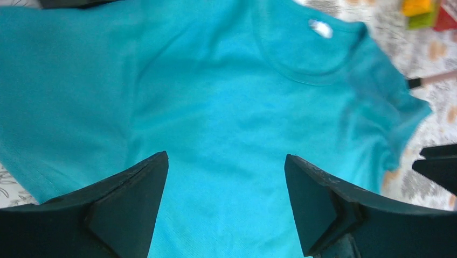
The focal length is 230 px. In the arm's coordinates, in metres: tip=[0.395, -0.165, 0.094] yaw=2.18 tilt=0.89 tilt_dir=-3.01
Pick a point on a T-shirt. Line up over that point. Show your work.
T-shirt: at (232, 83)
Going straight down, the gripper lands at: (185, 142)
Gap right in the picture ~ 0.048 m
Gap up in the picture ~ 0.057 m
Picture right, in the arm's axes = (cos(yaw), sin(yaw)) = (cos(2.18), sin(2.18)) = (-0.572, 0.820)
Picture up, in the arm's axes = (-sin(yaw), cos(yaw)) = (-0.820, -0.572)
Move = gap right * picture right + gap up * picture up = 0.048 * (-0.572, 0.820) + 0.057 * (-0.820, -0.572) = (-0.074, 0.007) m
Target = tip + move = (0.395, -0.165) + (-0.074, 0.007) = (0.321, -0.158) m
Length of the move = sqrt((-0.074)**2 + 0.007**2) = 0.074 m
Already lined up (within 0.02 m)? 0.074 >= 0.02, so no
